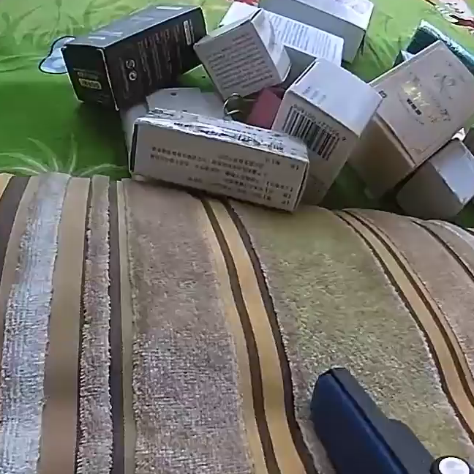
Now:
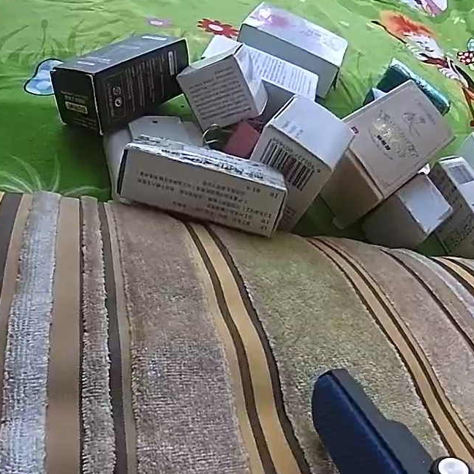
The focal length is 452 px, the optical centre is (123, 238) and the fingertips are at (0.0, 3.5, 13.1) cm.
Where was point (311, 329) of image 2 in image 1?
[330, 321]
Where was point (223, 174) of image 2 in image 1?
[240, 146]
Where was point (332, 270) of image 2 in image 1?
[359, 247]
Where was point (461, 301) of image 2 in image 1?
out of view
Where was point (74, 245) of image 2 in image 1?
[79, 229]
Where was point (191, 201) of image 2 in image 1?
[208, 176]
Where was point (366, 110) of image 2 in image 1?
[394, 73]
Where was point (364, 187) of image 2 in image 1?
[395, 155]
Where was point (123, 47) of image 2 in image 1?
[136, 19]
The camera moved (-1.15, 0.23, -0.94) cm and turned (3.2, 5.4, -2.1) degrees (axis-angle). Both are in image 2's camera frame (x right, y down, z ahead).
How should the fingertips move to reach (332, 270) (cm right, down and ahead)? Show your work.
In image 1: (359, 247)
Lens distortion: too large to triangulate
Depth ~ 17.2 cm
Right of the camera ~ 8.6 cm
Down from the camera ~ 1.3 cm
Offset = (right, down, depth) - fingertips = (8.6, 1.3, 17.2) - (0.0, 3.5, 13.1) = (8.6, -2.2, 4.1) cm
Between the fingers? no
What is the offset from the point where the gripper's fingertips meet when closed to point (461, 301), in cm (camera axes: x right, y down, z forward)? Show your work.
In image 1: out of view, so can't triangulate
Depth ~ 16.4 cm
Right of the camera ~ 15.5 cm
Down from the camera ~ 2.9 cm
Offset = (right, down, depth) - fingertips = (15.5, 2.9, 16.4) - (0.0, 3.5, 13.1) = (15.5, -0.6, 3.3) cm
Between the fingers? no
